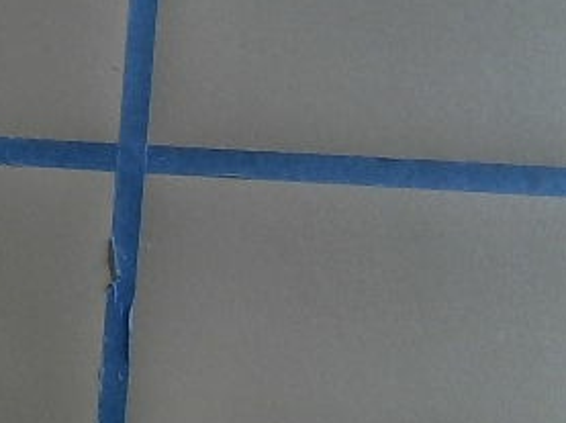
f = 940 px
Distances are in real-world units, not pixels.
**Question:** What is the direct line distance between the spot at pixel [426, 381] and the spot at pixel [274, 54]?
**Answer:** 5 inches

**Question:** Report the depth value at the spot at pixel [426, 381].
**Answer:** 13 inches

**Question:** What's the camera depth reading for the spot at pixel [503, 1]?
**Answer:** 14 inches

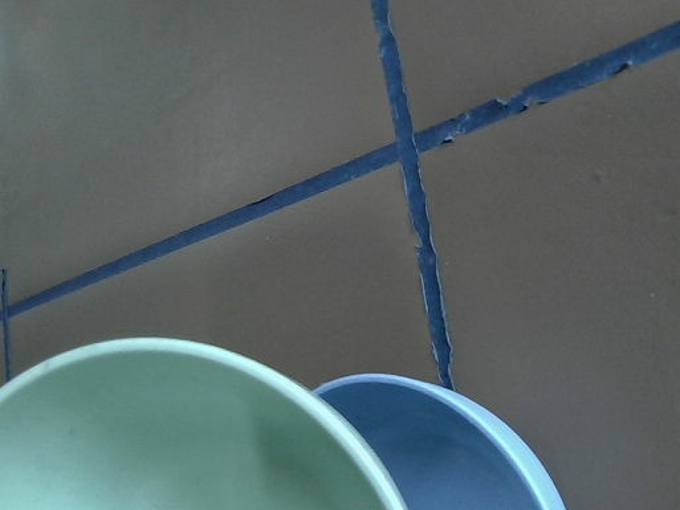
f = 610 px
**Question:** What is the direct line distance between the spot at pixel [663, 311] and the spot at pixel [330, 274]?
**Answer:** 6 inches

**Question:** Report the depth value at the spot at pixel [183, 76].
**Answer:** 16 inches

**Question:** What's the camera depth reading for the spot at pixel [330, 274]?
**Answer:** 12 inches

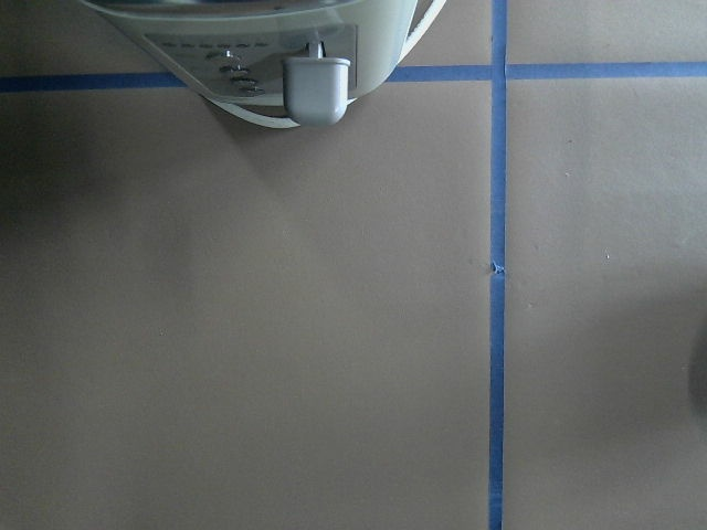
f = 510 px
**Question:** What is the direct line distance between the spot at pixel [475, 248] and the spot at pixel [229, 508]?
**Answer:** 10 inches

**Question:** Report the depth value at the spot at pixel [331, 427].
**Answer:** 15 inches

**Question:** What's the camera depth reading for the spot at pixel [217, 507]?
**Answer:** 15 inches

